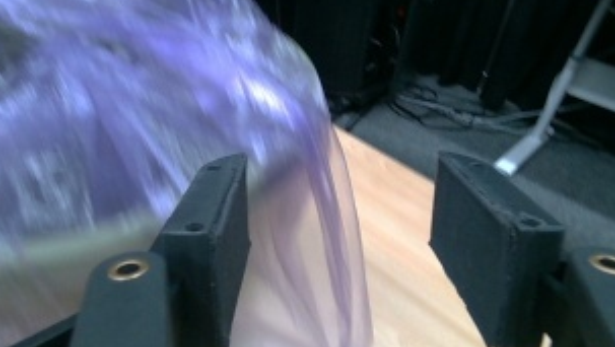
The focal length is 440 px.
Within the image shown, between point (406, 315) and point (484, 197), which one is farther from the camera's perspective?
point (406, 315)

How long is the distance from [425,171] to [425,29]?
60.0 centimetres

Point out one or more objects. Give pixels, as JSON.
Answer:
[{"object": "bag", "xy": [179, 143]}]

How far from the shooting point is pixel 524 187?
61.58 inches

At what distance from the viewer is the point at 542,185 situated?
159.2cm

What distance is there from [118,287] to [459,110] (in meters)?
2.00

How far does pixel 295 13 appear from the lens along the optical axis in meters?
1.64

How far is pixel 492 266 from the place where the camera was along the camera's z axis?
78 millimetres

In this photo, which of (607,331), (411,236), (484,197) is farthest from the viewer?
(411,236)

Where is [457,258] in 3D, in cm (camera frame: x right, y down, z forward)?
(3.1, 1.8, 9.3)

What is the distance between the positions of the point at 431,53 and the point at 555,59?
537 mm

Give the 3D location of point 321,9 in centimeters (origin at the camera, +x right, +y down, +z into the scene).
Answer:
(5.2, -60.4, 159.1)

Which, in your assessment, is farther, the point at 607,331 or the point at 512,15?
the point at 512,15

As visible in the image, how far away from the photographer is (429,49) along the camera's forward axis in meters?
2.08

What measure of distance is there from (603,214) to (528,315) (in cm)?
172.5

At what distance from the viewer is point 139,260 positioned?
2.64 inches

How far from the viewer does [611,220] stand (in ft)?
4.86

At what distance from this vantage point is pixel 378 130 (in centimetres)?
175.2
